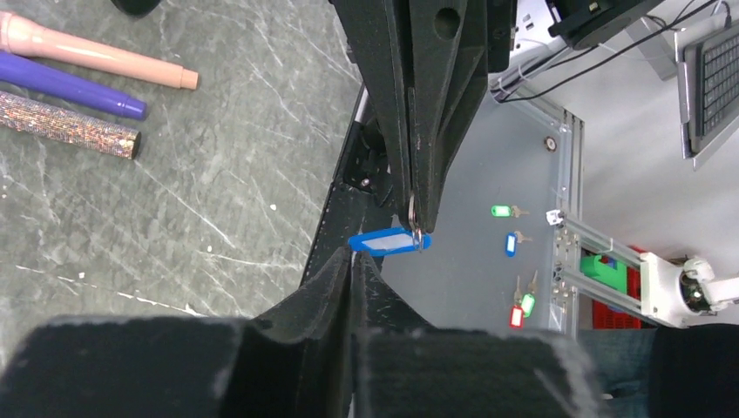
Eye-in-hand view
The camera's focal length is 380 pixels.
[INFO] forward end effector travel left to the blue tag near column 383, row 243 (cm): 2.3
